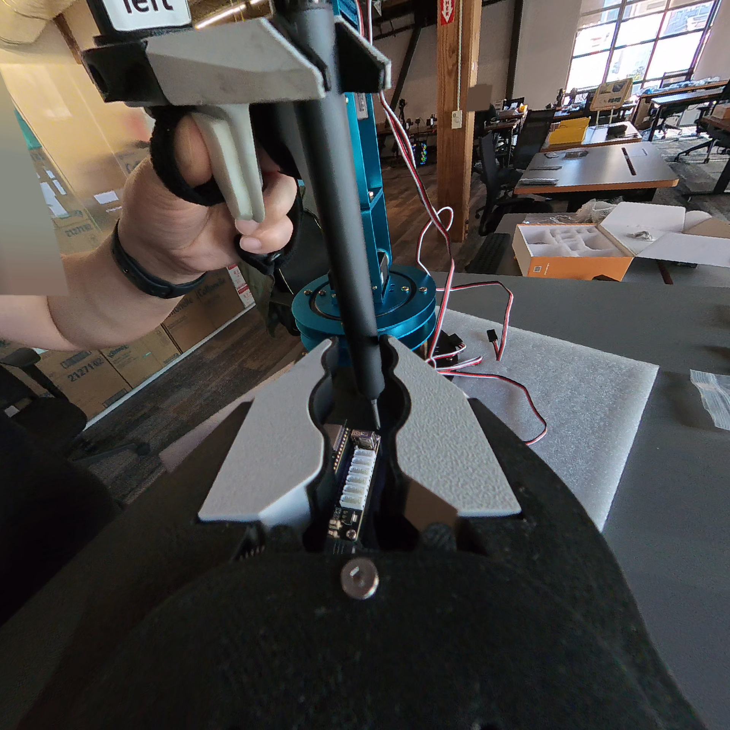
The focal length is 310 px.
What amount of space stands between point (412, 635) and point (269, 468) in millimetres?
44

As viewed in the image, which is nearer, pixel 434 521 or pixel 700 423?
pixel 434 521

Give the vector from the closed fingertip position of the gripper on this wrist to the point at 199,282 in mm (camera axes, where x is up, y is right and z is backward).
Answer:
(52, -130, -90)

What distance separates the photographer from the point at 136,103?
124mm

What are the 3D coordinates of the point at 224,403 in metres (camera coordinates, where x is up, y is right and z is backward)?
(-0.240, -0.878, -1.908)

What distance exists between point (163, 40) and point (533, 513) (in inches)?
6.40

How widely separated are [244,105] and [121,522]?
0.859 feet

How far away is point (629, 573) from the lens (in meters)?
0.153

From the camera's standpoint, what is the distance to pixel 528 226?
124.1 cm

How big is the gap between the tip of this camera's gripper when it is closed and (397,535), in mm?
112

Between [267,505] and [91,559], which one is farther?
[91,559]

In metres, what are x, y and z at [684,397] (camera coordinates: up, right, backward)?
(-0.024, 0.236, -0.226)

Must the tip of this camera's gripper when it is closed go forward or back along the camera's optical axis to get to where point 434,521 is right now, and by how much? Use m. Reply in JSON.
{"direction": "back", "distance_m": 0.086}

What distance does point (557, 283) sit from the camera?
37.6 centimetres

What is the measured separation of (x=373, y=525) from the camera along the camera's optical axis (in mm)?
175

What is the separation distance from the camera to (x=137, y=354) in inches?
83.74

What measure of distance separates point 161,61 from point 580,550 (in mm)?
168

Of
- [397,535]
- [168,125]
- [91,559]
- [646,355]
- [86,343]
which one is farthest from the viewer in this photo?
[86,343]

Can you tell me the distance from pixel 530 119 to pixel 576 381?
14.896 ft

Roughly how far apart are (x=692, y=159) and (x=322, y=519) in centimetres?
709.9

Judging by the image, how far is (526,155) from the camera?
3.570m

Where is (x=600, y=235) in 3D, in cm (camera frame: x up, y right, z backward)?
(47.3, 86.0, -111.9)

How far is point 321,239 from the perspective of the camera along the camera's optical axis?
5.607 feet

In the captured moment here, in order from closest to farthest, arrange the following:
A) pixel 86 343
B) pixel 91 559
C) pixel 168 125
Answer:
pixel 168 125
pixel 91 559
pixel 86 343

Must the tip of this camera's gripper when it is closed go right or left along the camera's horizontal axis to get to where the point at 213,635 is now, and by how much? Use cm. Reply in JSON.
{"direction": "left", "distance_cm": 2.0}

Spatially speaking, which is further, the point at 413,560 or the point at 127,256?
the point at 127,256

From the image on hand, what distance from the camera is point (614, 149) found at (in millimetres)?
2264
